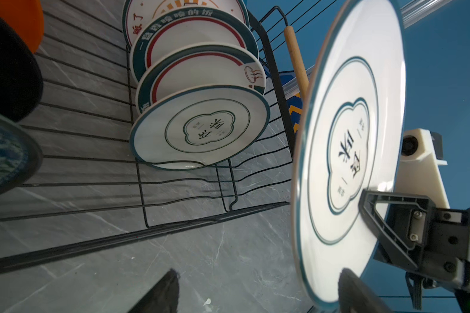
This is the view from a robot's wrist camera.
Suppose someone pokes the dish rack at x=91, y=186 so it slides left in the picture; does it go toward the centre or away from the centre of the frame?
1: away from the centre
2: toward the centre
1
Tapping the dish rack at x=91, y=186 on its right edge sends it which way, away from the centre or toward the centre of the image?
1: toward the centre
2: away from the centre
2
